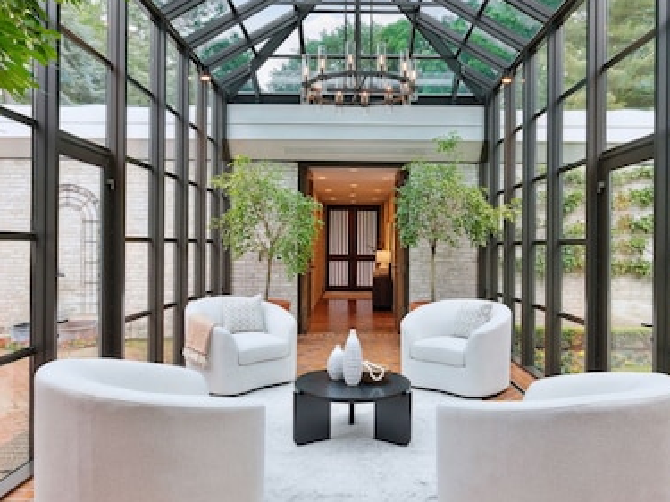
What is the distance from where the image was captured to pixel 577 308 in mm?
5058

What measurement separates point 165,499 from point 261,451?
21.0 inches

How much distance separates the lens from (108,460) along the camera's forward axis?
94.6 inches

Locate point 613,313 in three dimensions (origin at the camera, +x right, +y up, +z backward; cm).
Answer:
(227, -50, -443)

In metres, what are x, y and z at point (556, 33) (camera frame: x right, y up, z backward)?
(2.28, 2.24, -5.52)

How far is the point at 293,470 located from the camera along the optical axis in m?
3.53

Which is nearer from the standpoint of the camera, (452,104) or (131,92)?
(131,92)

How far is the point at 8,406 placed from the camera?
140 inches

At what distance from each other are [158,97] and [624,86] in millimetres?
4368

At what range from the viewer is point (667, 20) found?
3564mm

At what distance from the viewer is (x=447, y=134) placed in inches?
321

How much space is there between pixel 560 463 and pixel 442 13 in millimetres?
5782

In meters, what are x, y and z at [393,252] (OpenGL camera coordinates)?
(1.13, -0.02, -10.46)

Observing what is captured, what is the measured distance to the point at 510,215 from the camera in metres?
6.47

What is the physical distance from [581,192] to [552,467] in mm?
3358

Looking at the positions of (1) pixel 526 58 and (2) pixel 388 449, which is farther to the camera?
(1) pixel 526 58

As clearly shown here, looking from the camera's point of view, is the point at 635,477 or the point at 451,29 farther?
the point at 451,29

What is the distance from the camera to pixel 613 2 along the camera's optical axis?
14.4 ft

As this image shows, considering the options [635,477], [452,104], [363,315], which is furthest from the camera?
[363,315]

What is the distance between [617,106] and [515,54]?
262cm

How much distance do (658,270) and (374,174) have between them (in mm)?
6823

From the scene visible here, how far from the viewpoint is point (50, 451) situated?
8.15 feet

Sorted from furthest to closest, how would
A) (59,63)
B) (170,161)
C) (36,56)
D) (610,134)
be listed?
(170,161), (610,134), (59,63), (36,56)
